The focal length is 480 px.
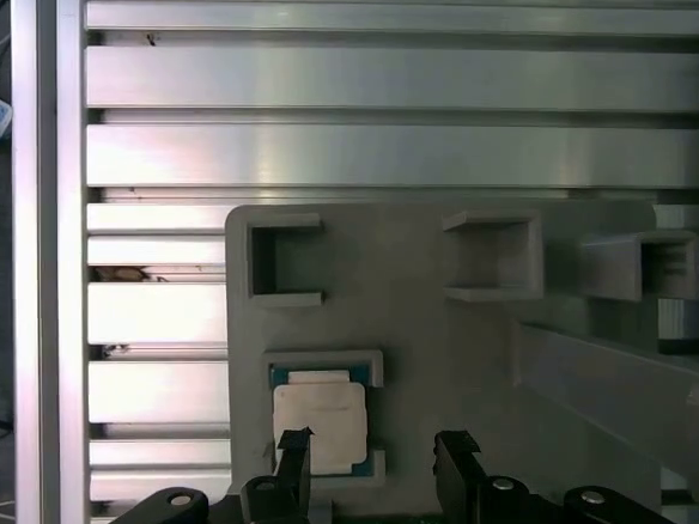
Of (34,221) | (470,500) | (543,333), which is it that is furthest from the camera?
(34,221)

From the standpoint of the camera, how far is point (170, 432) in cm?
23.9

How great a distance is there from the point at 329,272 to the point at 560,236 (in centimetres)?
11.8

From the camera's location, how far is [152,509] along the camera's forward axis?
9.5 centimetres

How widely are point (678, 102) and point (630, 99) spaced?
26mm

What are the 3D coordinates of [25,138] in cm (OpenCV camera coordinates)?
(-16.2, -6.2, 23.4)

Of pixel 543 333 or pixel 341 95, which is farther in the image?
pixel 341 95

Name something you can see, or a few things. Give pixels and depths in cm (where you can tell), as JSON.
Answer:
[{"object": "cpu", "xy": [317, 422]}, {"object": "grey tray", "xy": [444, 369], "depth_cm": 23.6}]

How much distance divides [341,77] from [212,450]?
0.201 metres

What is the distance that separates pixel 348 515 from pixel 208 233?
0.158 meters

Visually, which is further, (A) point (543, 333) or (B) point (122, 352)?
(B) point (122, 352)

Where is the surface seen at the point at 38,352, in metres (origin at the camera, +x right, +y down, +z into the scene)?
(-0.156, 0.045, 0.234)

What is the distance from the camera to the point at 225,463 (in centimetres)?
23.8

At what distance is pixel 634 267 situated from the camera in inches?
7.87

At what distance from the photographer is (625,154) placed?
24.5 centimetres

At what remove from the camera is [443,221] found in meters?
0.234

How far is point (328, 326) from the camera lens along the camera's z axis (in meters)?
0.234

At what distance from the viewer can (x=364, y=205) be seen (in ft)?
0.768
